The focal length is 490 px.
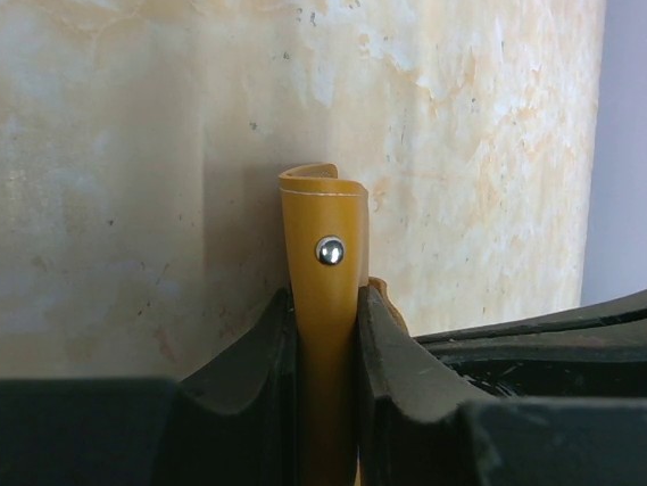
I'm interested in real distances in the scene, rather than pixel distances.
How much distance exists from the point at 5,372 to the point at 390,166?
15.5 centimetres

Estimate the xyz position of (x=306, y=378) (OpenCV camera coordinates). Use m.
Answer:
(-0.004, 0.031, 0.113)

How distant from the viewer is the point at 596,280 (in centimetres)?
66.0

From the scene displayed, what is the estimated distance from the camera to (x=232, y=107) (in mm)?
135

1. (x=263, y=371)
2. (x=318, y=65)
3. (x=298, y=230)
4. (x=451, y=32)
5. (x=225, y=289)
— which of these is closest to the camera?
(x=263, y=371)

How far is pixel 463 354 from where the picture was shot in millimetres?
127

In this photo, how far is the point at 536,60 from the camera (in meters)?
0.366

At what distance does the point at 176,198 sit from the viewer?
0.124m

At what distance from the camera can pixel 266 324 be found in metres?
0.111

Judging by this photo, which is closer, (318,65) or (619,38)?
(318,65)

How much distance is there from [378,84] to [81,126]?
0.401ft

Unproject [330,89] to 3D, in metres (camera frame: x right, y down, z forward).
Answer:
(0.002, -0.053, 0.169)

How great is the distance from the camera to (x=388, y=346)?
0.316 ft

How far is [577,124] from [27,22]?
20.92 inches

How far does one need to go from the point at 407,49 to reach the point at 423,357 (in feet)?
0.522

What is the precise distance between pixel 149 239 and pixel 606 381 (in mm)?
110

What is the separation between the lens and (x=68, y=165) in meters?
0.102

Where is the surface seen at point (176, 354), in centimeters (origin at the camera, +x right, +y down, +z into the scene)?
(-3.8, 2.9, 12.9)

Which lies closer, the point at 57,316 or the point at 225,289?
the point at 57,316

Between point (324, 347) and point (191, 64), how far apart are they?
77 mm

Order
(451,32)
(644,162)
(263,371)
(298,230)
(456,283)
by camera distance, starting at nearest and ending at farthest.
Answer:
(263,371), (298,230), (451,32), (456,283), (644,162)

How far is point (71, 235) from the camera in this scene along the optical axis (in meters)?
0.104

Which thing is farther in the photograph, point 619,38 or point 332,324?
point 619,38
